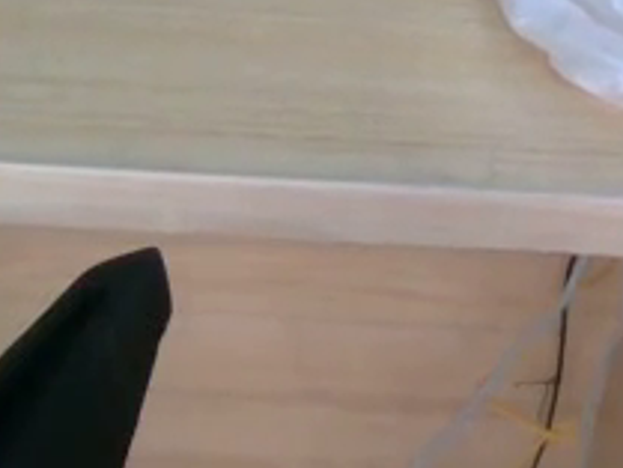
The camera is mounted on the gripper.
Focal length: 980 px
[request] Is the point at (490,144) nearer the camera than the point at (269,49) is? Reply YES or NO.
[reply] YES
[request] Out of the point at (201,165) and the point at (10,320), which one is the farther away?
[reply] The point at (10,320)
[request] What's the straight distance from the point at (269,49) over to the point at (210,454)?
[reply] 83.1 cm
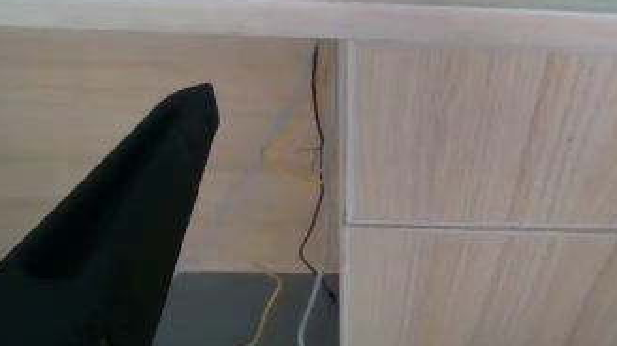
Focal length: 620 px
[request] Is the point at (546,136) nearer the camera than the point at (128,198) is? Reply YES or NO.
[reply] NO
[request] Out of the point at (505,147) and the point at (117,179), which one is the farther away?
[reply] The point at (505,147)
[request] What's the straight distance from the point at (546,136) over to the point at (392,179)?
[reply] 8.2 cm
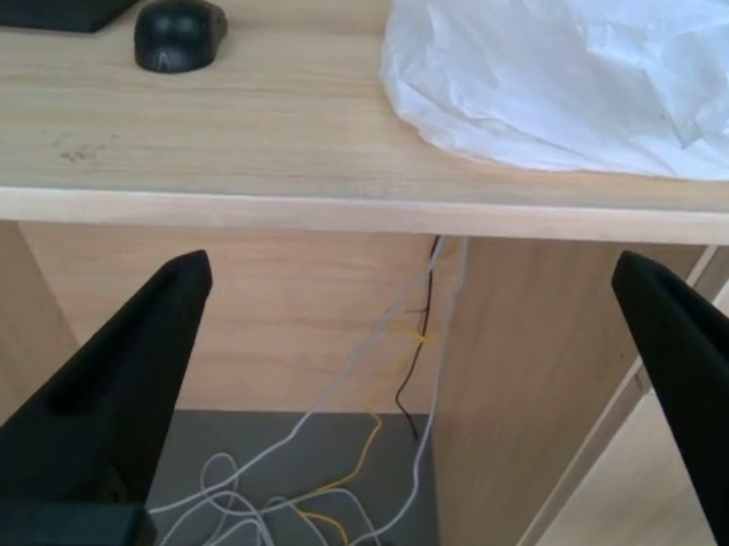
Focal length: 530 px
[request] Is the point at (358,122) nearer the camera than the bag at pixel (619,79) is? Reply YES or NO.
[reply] NO
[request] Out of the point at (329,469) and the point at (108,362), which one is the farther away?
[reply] The point at (329,469)
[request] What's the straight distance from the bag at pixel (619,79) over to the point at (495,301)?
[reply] 50.1 cm
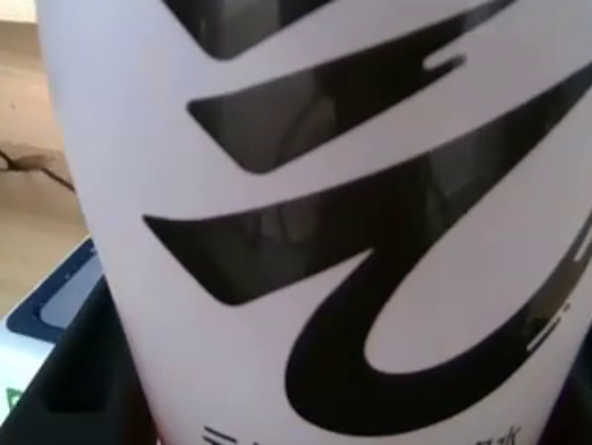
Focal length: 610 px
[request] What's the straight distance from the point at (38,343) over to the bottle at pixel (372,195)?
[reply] 27.4 cm
